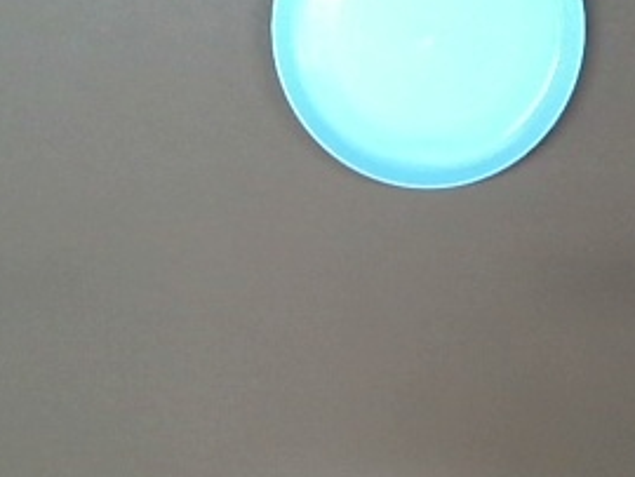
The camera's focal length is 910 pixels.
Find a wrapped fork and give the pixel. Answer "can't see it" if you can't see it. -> can't see it
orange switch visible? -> no
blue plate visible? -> yes
